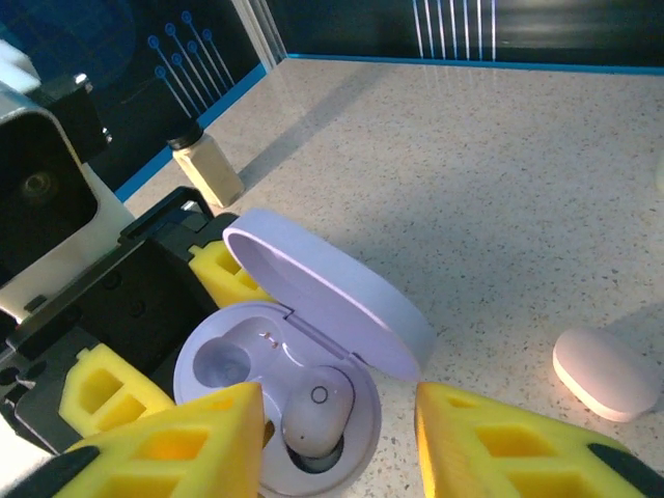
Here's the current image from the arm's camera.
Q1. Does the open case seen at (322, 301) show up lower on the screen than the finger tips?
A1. No.

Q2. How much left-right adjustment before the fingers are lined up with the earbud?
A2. Laterally, the earbud lies away from the gripper tips by 0.2 inches left.

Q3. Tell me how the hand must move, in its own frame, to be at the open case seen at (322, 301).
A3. The gripper-frame move from the fingertips to the open case seen at (322, 301) is 0.2 inches left, 0.4 inches up and 1.0 inches forward.

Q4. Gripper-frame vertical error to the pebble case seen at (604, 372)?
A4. The gripper's vertical error to the pebble case seen at (604, 372), expressed in its own frame, is 3.9 inches down.

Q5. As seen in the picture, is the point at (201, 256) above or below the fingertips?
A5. The point at (201, 256) appears above the fingertips in the picture.

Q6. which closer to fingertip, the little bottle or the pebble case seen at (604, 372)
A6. Of the two candidates, the little bottle and the pebble case seen at (604, 372), the one nearest the TCP is the pebble case.

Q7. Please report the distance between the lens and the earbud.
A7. Relative to the camera, the earbud sits at a depth of 3.7 inches.

